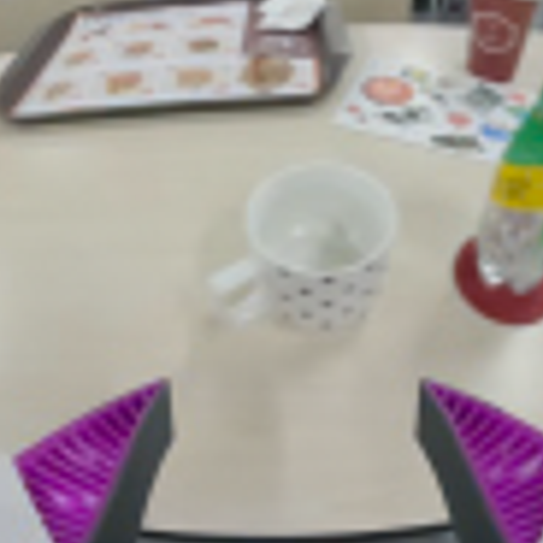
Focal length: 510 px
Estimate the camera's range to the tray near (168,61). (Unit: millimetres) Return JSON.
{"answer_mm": 564}
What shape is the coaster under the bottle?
Round and flat
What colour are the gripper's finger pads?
The gripper's finger pads are purple.
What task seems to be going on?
Probably reaching for the mug
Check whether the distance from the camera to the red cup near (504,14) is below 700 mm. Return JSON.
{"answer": true}
